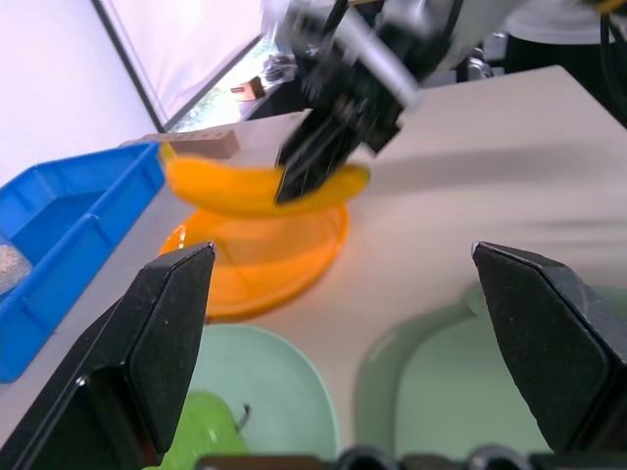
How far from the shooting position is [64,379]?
57mm

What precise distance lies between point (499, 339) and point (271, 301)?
23.5cm

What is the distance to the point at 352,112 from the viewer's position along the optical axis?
22.7 centimetres

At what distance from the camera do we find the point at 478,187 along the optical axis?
37.7 cm

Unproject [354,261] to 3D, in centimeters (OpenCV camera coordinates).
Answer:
(3.6, 2.2, 34.1)

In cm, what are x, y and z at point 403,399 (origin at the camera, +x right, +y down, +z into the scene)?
(5.4, 9.7, 23.2)

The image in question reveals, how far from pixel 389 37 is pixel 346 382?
0.213 m

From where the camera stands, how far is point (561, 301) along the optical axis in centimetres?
6.9

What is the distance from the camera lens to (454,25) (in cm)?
22.9

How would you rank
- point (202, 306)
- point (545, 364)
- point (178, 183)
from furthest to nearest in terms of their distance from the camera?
point (178, 183), point (202, 306), point (545, 364)

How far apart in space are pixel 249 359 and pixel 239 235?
0.564 ft

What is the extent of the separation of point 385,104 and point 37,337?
0.372 metres

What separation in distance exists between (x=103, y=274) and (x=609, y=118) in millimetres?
586

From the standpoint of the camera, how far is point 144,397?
0.204 feet

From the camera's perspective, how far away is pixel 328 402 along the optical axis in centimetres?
23.1

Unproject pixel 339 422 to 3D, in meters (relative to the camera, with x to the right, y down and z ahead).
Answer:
(0.016, 0.111, 0.230)

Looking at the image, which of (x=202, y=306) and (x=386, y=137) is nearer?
(x=202, y=306)

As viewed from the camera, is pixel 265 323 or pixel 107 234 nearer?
pixel 265 323

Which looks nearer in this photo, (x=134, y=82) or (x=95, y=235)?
(x=95, y=235)

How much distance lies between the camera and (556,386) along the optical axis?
0.225 ft

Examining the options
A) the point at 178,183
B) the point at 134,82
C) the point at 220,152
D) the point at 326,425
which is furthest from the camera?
the point at 134,82

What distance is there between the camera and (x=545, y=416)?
2.83 inches

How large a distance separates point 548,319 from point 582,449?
0.021 metres
